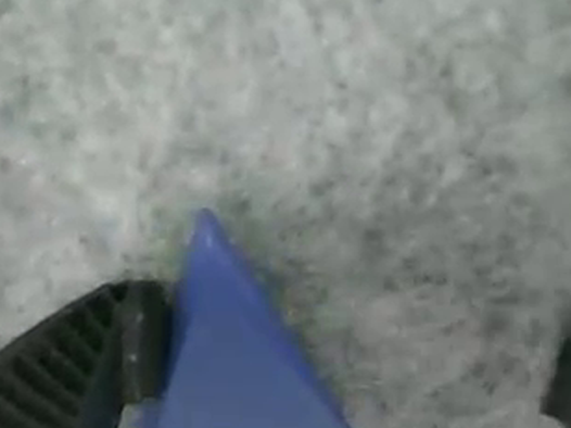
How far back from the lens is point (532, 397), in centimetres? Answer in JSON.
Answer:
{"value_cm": 12.4}
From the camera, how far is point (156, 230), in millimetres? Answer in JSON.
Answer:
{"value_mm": 105}
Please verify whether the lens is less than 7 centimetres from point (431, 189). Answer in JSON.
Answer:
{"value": false}
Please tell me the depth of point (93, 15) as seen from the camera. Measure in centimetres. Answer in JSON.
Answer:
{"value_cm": 9.2}
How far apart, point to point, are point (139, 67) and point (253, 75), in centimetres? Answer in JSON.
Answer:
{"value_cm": 1.3}
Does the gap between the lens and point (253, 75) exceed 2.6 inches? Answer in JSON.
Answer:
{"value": true}
